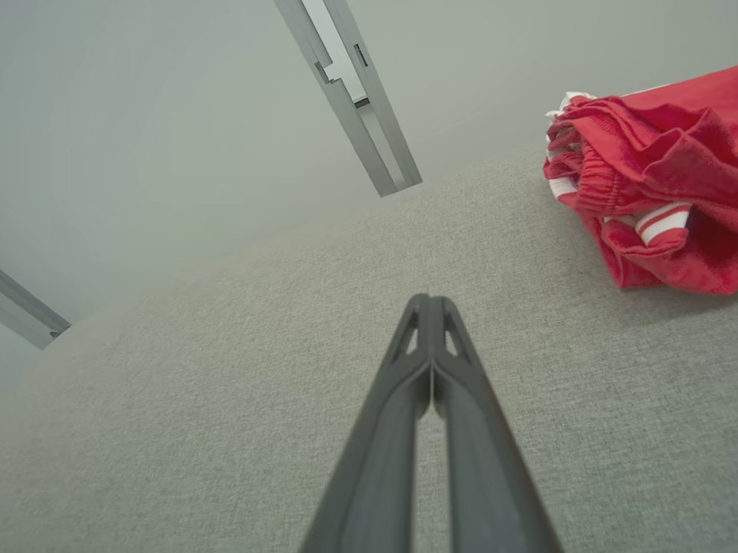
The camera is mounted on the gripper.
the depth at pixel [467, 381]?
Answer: 7.1 cm
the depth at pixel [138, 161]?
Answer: 79.7 cm
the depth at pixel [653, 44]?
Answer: 53.7 cm
